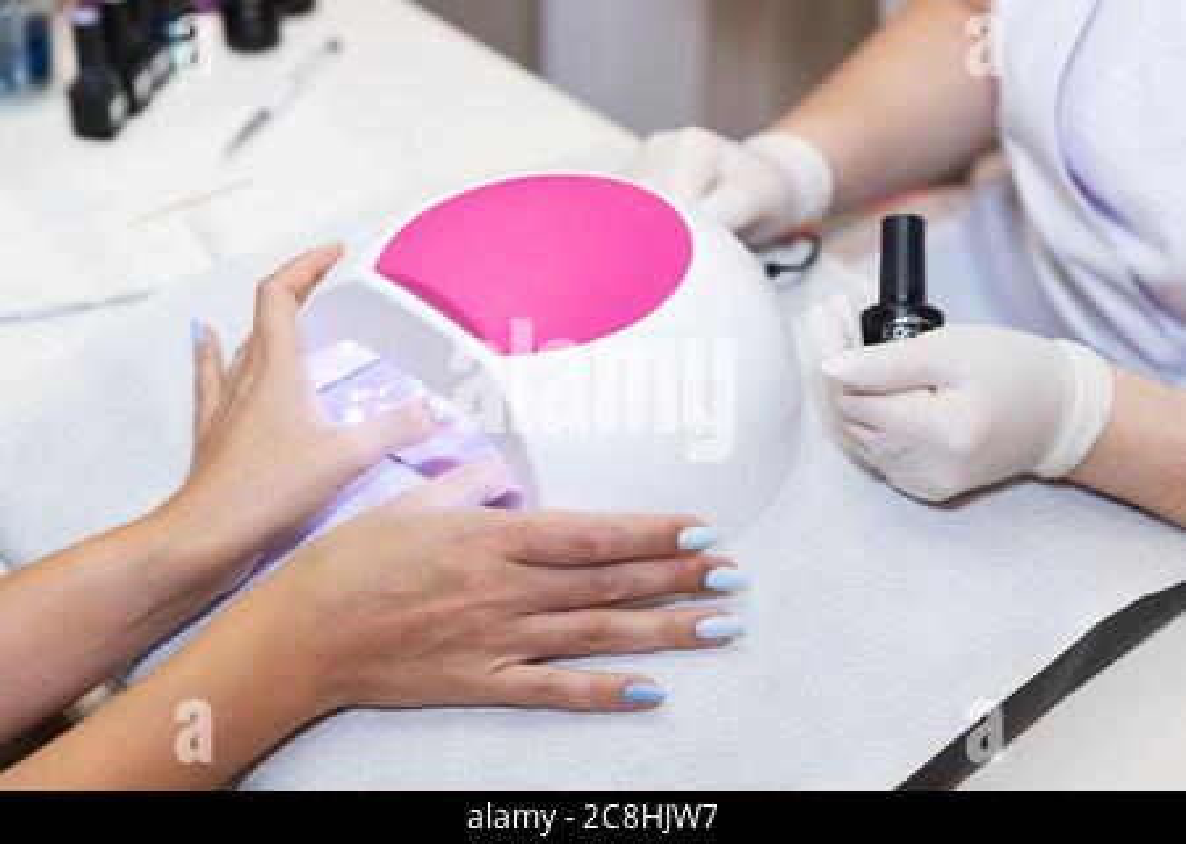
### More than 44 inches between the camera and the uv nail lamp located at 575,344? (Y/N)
N

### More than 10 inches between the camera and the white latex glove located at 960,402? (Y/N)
Y

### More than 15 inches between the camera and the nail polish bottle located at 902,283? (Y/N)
Y

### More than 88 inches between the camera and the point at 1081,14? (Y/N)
N

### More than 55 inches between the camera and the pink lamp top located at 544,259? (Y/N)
N

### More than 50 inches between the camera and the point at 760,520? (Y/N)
N

